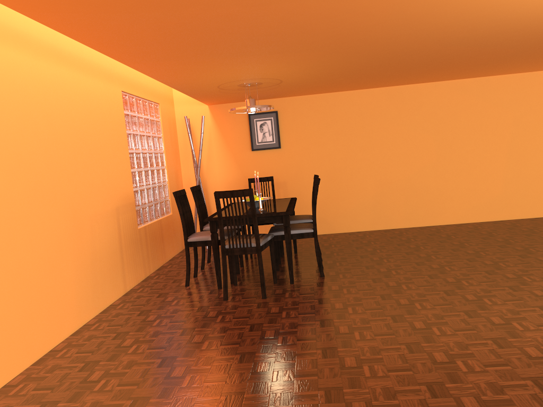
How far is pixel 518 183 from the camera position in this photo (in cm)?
560

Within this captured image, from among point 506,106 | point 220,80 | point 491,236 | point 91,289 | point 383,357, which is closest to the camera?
point 383,357

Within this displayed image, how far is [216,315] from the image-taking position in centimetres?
312

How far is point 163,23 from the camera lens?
7.67ft

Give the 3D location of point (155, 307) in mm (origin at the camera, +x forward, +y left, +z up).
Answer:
(3428, 848, -756)

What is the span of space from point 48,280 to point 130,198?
1465 millimetres

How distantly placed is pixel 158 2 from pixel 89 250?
1937mm

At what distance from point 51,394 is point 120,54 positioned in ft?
6.34

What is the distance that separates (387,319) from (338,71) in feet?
7.82

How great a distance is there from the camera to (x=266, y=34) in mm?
2737

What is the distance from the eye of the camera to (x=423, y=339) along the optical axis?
7.94ft

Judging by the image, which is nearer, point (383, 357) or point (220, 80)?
point (383, 357)

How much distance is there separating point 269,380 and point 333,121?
4069 millimetres

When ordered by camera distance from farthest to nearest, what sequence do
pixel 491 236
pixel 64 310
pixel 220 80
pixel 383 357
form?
pixel 491 236 > pixel 220 80 > pixel 64 310 > pixel 383 357

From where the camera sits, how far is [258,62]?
351cm

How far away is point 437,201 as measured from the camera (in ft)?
18.7

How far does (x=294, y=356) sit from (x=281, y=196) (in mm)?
3577

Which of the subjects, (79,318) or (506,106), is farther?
(506,106)

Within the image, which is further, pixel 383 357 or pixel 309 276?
pixel 309 276

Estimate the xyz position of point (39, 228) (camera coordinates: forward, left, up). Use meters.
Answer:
(2.75, 1.36, -0.15)

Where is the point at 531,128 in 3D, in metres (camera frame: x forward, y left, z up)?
(5.53, -3.06, 0.88)

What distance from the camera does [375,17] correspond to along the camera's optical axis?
2.58 m

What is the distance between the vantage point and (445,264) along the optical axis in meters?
3.86
